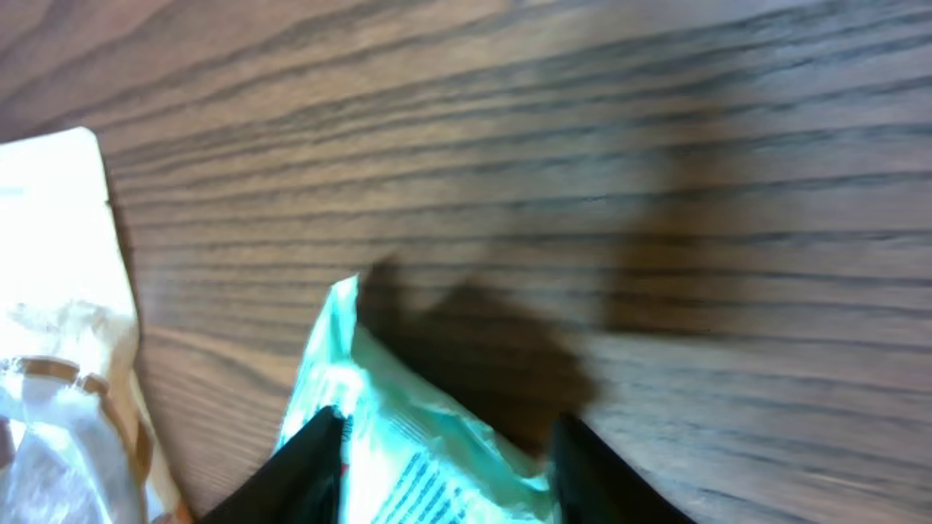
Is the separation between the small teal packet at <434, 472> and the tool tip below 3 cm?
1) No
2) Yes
2

